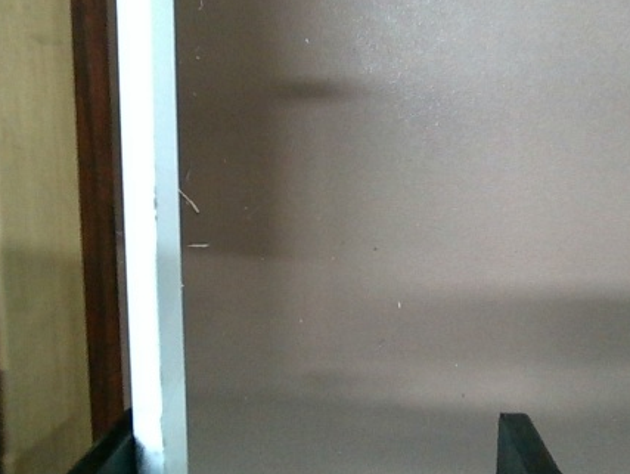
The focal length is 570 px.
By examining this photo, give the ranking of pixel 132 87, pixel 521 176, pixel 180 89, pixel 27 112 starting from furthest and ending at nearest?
pixel 180 89, pixel 521 176, pixel 27 112, pixel 132 87

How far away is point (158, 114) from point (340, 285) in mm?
160

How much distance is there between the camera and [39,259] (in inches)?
6.06

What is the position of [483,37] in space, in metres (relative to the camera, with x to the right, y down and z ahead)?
(0.073, -0.086, 0.238)

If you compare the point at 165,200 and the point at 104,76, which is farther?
the point at 104,76

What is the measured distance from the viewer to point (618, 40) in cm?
22.2

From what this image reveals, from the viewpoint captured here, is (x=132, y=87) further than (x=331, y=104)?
No

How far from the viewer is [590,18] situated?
0.224 metres

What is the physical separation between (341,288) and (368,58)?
4.22 inches

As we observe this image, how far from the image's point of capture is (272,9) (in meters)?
0.264

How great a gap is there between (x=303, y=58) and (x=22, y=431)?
185mm

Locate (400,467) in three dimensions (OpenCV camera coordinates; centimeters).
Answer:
(4.2, 11.0, 27.6)

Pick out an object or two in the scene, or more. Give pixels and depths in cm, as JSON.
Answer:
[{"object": "handle", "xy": [154, 220], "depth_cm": 12.9}]

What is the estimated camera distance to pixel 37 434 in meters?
0.155

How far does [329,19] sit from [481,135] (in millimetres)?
87

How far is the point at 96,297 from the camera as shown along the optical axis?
0.171 meters

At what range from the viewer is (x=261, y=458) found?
11.70 inches

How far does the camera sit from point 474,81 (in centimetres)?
24.2
